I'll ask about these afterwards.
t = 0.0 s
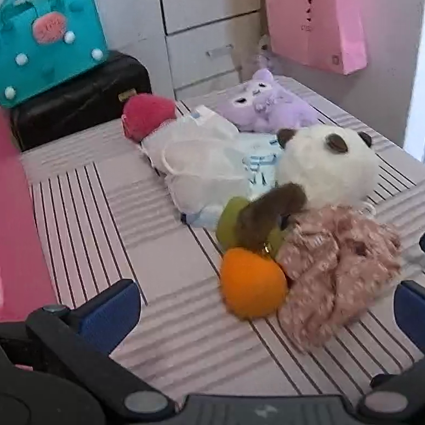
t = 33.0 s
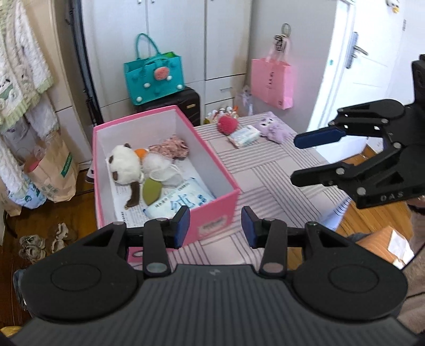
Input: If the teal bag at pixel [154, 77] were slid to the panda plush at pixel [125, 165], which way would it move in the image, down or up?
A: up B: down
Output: B
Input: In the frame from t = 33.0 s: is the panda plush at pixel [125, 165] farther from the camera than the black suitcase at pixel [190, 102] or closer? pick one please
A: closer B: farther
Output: A
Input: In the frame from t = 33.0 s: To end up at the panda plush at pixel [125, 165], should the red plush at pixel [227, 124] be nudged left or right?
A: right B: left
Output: B
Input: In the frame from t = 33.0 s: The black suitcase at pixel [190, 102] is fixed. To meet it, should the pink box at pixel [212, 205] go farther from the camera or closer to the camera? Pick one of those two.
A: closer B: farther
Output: B
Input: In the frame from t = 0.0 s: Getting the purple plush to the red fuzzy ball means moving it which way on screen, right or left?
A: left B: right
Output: A
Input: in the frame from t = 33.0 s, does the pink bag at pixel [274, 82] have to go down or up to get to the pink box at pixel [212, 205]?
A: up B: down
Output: B
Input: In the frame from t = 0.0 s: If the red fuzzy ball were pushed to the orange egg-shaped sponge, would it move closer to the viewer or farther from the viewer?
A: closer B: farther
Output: A
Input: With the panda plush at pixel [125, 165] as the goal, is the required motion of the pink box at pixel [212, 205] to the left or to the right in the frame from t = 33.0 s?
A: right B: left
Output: B
